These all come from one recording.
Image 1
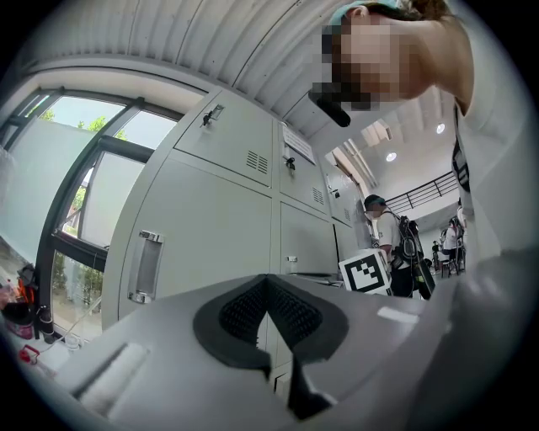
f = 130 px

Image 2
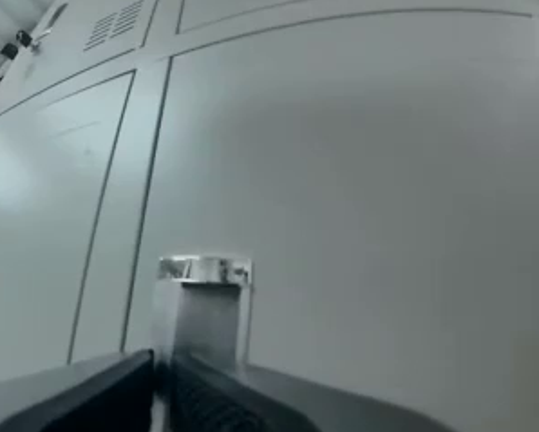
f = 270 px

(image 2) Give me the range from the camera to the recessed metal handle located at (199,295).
114 millimetres, roughly.
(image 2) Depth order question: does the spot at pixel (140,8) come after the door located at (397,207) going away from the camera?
yes
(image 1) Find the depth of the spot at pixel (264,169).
Looks like 352 millimetres.
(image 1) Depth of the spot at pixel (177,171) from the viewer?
210 millimetres.
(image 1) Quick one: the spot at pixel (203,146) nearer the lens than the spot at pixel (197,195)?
no
